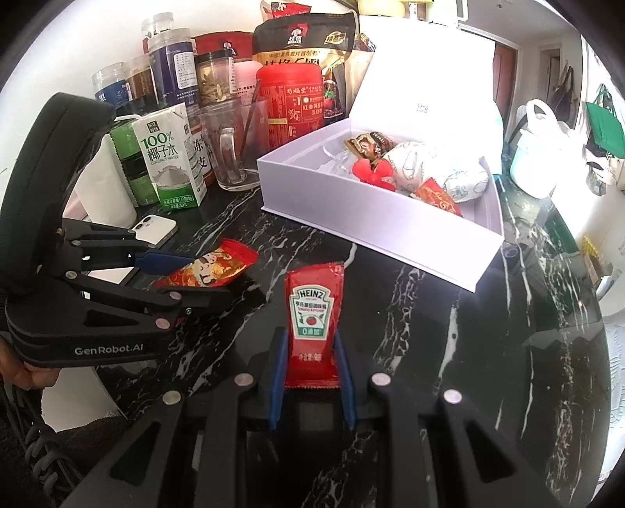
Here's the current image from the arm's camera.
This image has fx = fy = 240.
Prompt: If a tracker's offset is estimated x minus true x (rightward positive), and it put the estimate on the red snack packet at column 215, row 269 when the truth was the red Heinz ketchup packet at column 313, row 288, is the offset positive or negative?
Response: negative

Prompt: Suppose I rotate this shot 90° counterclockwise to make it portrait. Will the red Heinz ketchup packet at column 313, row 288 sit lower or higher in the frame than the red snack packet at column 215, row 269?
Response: higher

